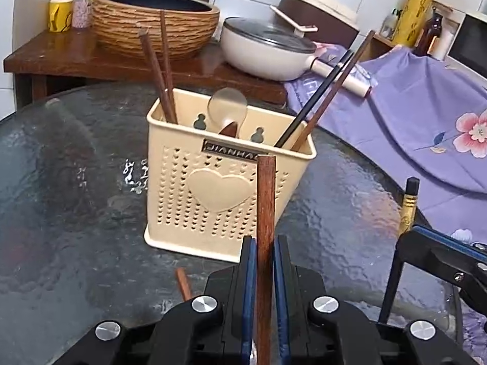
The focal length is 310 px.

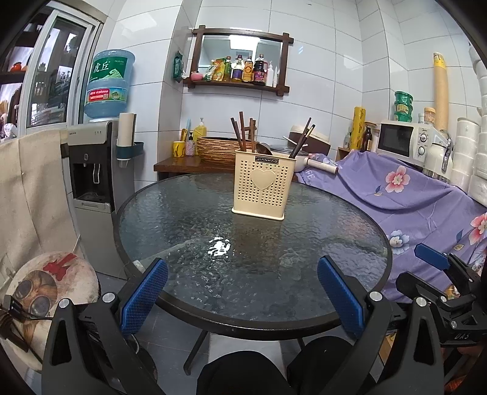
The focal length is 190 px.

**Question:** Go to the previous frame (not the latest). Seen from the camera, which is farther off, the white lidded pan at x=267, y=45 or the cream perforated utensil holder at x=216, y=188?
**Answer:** the white lidded pan

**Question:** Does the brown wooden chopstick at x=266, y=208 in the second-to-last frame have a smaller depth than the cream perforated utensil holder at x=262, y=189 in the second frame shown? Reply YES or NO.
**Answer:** YES

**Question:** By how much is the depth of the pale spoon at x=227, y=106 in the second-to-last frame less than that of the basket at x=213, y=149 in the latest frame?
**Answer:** 0.691 m

